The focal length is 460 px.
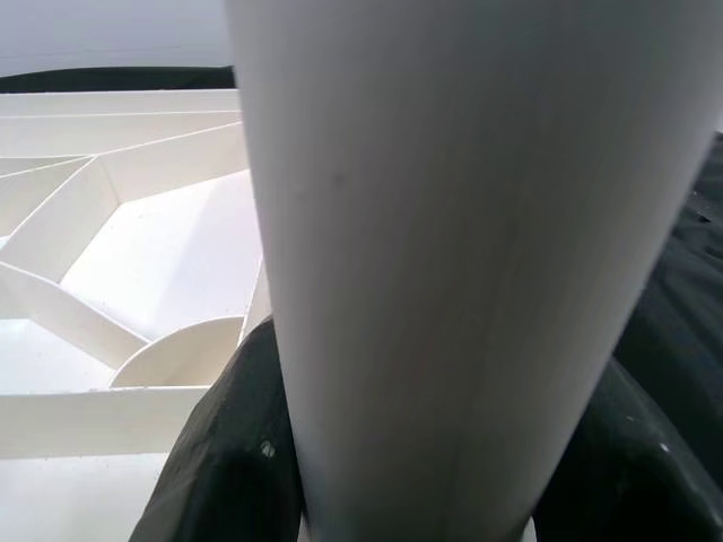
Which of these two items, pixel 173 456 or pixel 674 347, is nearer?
pixel 173 456

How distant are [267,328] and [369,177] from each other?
35 millimetres

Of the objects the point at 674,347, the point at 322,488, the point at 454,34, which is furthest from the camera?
the point at 674,347

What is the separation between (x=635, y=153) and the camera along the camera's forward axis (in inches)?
1.82

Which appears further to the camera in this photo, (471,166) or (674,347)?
(674,347)

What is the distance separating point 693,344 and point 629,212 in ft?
0.525

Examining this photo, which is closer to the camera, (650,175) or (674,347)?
(650,175)

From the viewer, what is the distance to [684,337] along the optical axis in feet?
0.575

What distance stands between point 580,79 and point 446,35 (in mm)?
13

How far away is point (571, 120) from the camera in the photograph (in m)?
0.043

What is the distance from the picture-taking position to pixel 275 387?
0.204ft

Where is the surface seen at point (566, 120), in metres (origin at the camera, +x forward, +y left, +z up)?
(0.043, -0.020, 0.014)

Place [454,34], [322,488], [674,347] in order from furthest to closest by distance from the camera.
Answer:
[674,347], [322,488], [454,34]

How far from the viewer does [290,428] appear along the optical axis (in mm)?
60

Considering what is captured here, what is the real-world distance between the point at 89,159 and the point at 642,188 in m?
0.289

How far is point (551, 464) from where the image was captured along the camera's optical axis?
0.195 ft

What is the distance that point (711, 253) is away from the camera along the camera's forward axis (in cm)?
21.7

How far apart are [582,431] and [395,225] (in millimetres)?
37

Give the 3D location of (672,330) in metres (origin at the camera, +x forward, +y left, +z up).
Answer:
(0.178, -0.122, -0.026)

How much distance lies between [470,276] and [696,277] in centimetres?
20.1

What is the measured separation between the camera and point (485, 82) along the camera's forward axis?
4.2 centimetres

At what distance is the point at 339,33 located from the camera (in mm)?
42

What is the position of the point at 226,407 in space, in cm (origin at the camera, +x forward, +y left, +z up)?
(6.0, 1.8, -1.9)
